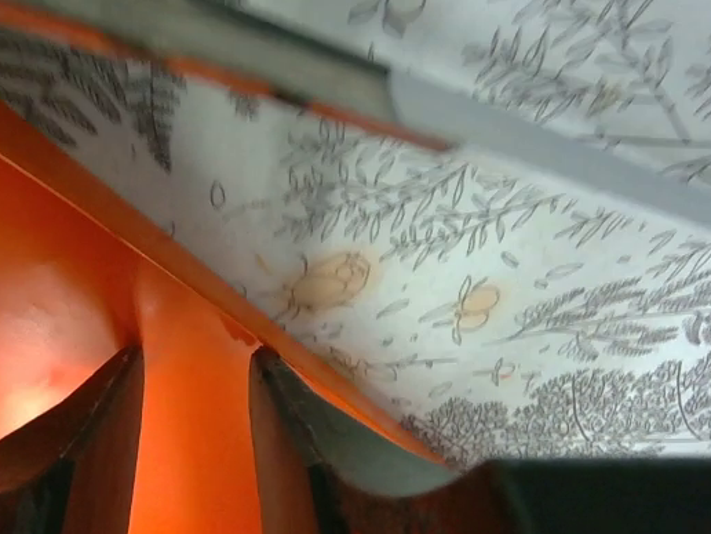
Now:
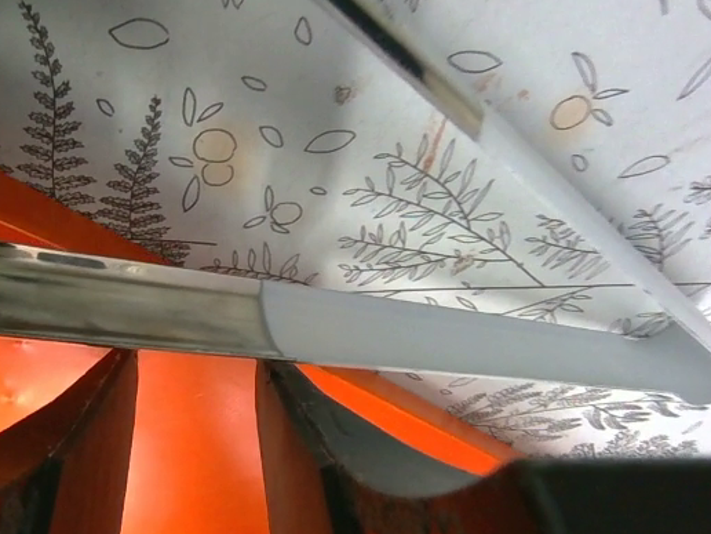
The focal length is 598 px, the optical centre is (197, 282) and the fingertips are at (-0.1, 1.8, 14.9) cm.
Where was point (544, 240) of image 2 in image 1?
[710, 73]
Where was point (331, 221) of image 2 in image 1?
[460, 19]
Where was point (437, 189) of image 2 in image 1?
out of view
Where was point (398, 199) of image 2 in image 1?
out of view
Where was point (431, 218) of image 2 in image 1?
[583, 27]
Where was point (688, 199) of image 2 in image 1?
out of view
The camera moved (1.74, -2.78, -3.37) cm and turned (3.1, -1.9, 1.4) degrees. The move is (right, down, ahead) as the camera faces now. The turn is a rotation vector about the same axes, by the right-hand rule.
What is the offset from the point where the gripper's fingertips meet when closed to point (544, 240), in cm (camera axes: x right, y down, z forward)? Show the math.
In image 1: (710, 73)
Lens distortion: small
Without the rotation = (710, 73) rotated by (-3.1, 1.9, -1.4) degrees = (731, 90)
Disparity in x = 731 - 544 = 187 px
Pixels from centre = 731 - 197 = 534 px
Depth = (focal length × move right - pixels from centre × move ahead) / disparity = (598 × 1.74 - 534 × (-3.37)) / 187 = (1040.52 - (-1799.58)) / 187 = 2840.1 / 187 = 15.2 cm
Right of the camera = (x - centre x) × depth / focal length = (544 - 197) × 15.2 / 598 = 8.8 cm
Down from the camera = (y - centre y) × depth / focal length = (240 - 282) × 15.2 / 598 = -1.1 cm
Offset = (right, down, depth) - fingertips = (8.8, -1.1, 15.2) - (-0.1, 1.8, 14.9) = (8.9, -2.9, 0.3) cm
Between the fingers? no
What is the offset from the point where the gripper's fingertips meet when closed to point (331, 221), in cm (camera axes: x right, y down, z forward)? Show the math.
In image 1: (460, 19)
Lens distortion: small
Without the rotation = (460, 19) rotated by (-3.1, 1.9, -1.4) degrees = (472, 47)
Disparity in y = 47 - 221 = -174 px
Pixels from centre = 47 - 282 = -235 px
Depth = (focal length × move down - pixels from centre × move ahead) / disparity = (598 × (-2.78) - (-235) × (-3.37)) / (-174) = (-1662.44 - 791.95) / (-174) = -2454.39 / (-174) = 14.1 cm
Right of the camera = (x - centre x) × depth / focal length = (331 - 197) × 14.1 / 598 = 3.2 cm
Down from the camera = (y - centre y) × depth / focal length = (221 - 282) × 14.1 / 598 = -1.4 cm
Offset = (right, down, depth) - fingertips = (3.2, -1.4, 14.1) - (-0.1, 1.8, 14.9) = (3.3, -3.2, -0.8) cm
Between the fingers? no
